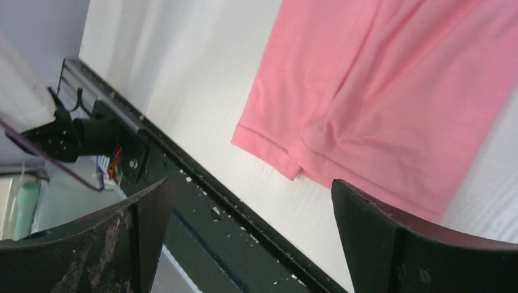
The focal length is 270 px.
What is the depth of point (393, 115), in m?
0.216
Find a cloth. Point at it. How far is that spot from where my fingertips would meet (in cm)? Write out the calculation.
Where the fingertips would meet: at (252, 184), depth ≈ 14.9 cm
Cloth: at (385, 82), depth ≈ 22.0 cm
Ahead = object depth - fingertip depth = 22.0 - 14.9 = 7.1 cm
Right of the fingertips ≈ 11.0 cm
Down from the fingertips ≈ -7.6 cm
Total distance = √(ahead² + right² + down²) = √(7.1² + 11.0² + (-7.6)²) = 15.1 cm
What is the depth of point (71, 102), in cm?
59.6
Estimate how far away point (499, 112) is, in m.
0.179
